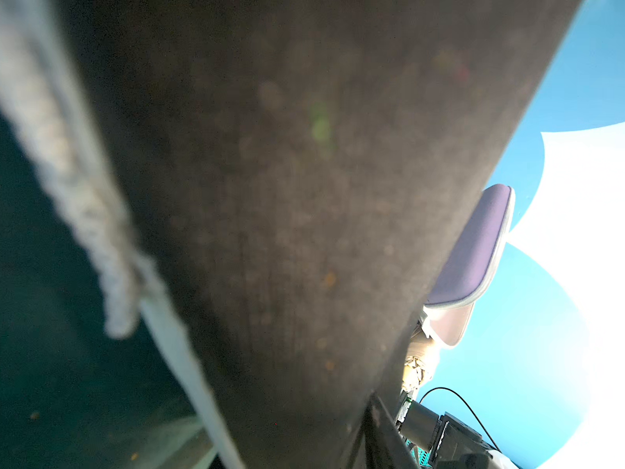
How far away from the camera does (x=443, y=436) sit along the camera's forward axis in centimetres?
43.0

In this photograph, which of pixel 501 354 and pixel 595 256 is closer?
pixel 595 256

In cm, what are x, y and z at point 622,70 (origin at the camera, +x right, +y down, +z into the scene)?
(52.8, -26.2, 46.4)

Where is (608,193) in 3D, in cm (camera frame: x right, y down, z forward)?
(55.1, -7.2, 49.5)

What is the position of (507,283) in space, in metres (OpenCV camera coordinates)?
(0.452, 0.108, 0.604)

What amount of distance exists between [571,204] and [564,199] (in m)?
0.015

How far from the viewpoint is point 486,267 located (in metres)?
0.266

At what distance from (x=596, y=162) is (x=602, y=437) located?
0.557m

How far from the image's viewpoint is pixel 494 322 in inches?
24.82

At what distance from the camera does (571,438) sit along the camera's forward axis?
0.589 meters

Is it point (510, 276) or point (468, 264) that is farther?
point (510, 276)

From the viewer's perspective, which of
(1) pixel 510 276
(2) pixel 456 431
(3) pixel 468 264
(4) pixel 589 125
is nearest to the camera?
(3) pixel 468 264

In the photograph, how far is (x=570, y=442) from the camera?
590mm

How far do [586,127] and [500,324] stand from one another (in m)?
0.412

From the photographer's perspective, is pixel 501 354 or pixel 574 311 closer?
pixel 574 311

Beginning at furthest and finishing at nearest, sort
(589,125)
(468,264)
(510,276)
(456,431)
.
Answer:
1. (510,276)
2. (589,125)
3. (456,431)
4. (468,264)

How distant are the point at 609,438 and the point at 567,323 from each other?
0.254m

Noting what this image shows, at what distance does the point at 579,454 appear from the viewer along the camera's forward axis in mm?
586

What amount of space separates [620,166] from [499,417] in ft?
1.948

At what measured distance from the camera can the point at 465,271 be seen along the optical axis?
10.89 inches

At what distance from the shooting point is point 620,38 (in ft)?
1.510

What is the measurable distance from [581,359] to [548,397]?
0.379 ft

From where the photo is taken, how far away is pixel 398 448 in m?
0.067
